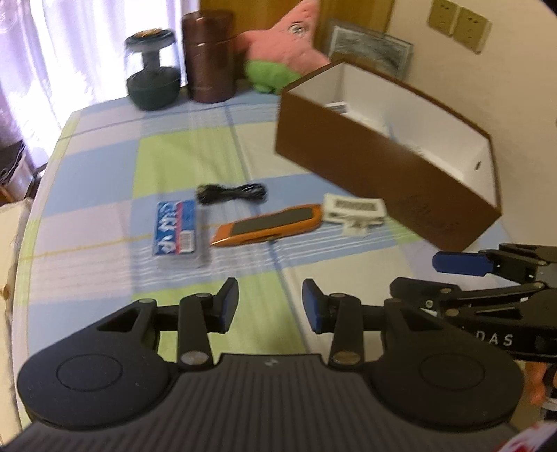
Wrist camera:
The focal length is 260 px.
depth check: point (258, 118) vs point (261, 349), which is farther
point (258, 118)

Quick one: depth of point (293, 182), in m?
0.381m

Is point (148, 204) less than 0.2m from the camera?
no

